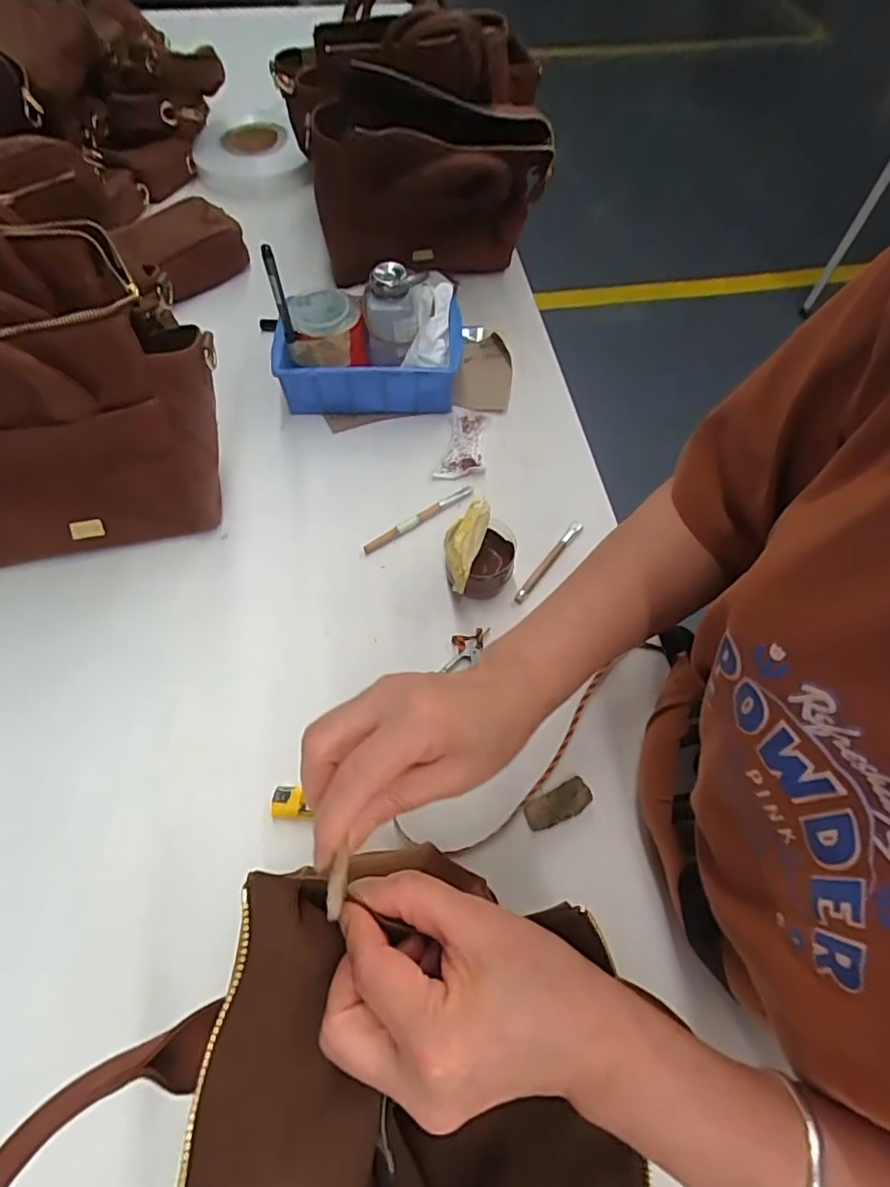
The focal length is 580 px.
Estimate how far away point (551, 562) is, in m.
0.546
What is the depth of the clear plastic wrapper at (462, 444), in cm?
63.0
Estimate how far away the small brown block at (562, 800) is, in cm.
44.2
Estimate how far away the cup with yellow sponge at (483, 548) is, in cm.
52.1
